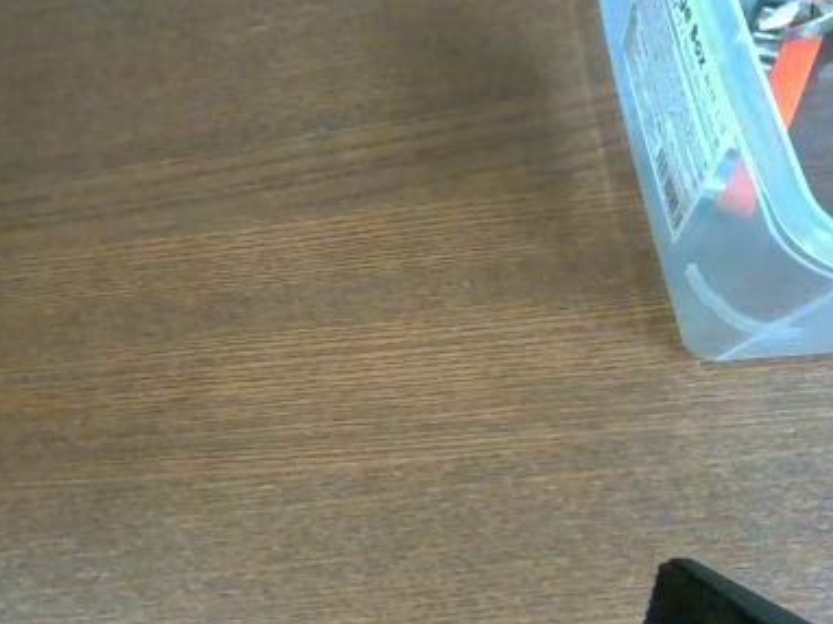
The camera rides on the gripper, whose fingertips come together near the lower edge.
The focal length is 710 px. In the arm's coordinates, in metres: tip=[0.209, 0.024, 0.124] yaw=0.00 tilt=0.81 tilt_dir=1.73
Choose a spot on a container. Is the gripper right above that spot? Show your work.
Container: pixel (823, 247)
Going straight down, the gripper lands at: (382, 600)
Error right in the picture ≈ 0.096 m
Error up in the picture ≈ 0.068 m
Picture right, in the arm's axes = (cos(yaw), sin(yaw)) = (cos(0.00), sin(0.00)) = (1.000, 0.000)
Picture up, in the arm's axes = (-sin(yaw), cos(yaw)) = (0.000, 1.000)
Move = error right × picture right + error up × picture up = 0.096 × (1.000, 0.000) + 0.068 × (0.000, 1.000) = (0.096, 0.068) m
New position = tip + move = (0.209, 0.024) + (0.096, 0.068) = (0.305, 0.092) m
Length of the move = √(0.096² + 0.068²) = 0.118 m
Lined up (within 0.02 m)? 0.118 ≥ 0.02, so no
